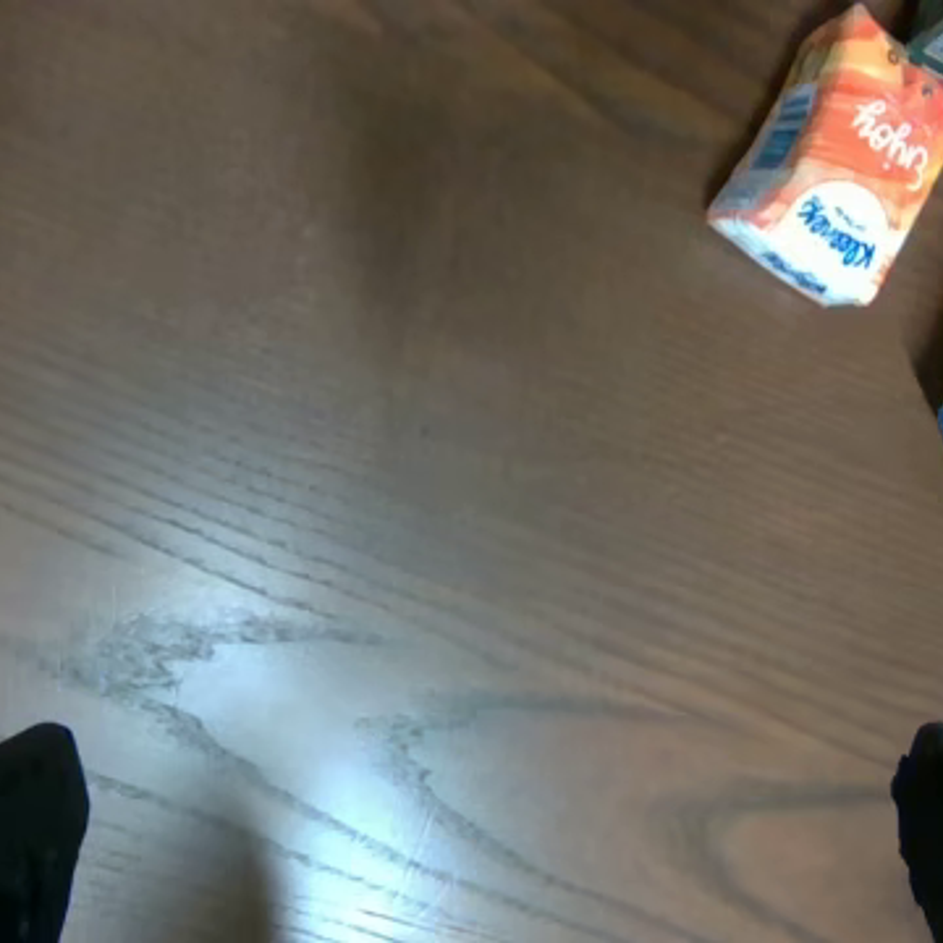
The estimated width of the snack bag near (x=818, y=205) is 0.052 metres.
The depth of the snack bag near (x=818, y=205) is 0.247 metres.
